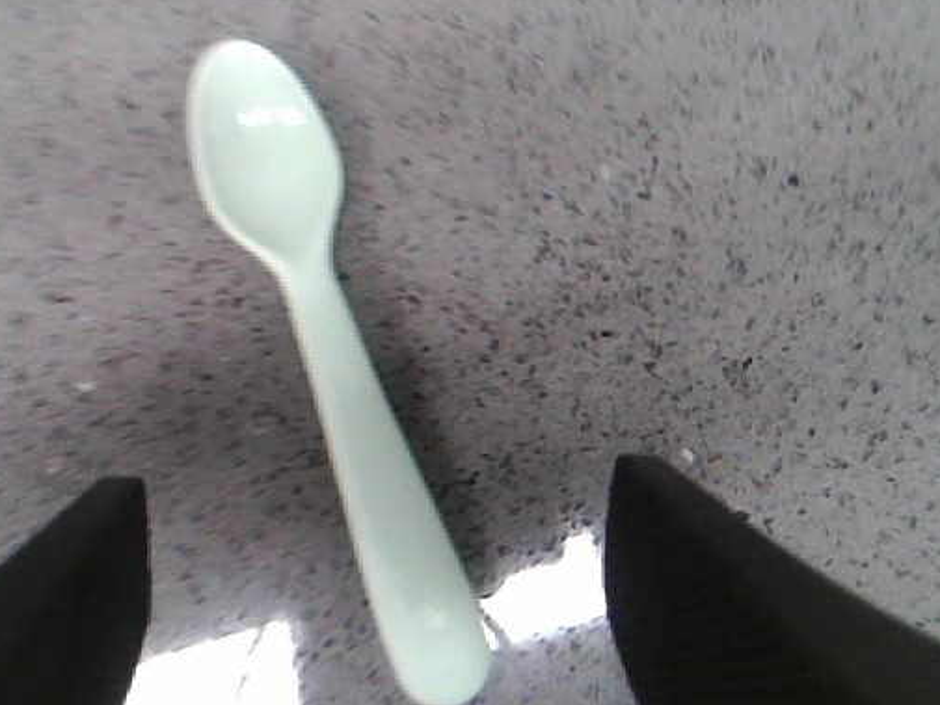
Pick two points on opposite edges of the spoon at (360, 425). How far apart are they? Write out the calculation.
Physical size ≈ 16.4 cm
Edge pixels: (221, 41), (462, 704)
Apparent size = √((462 − 221)² + (704 − 41)²) = 705 px
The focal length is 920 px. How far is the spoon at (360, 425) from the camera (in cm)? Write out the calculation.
Distance = focal length × physical size ÷ apparent size = 920 × 16.4 ÷ 705 = 21.4 cm
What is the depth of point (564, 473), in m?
0.22
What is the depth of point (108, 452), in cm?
22.2
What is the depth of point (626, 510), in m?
0.11
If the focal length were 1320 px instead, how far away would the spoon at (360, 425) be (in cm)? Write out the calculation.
Distance = focal length × physical size ÷ apparent size = 1320 × 16.4 ÷ 705 = 30.7 cm
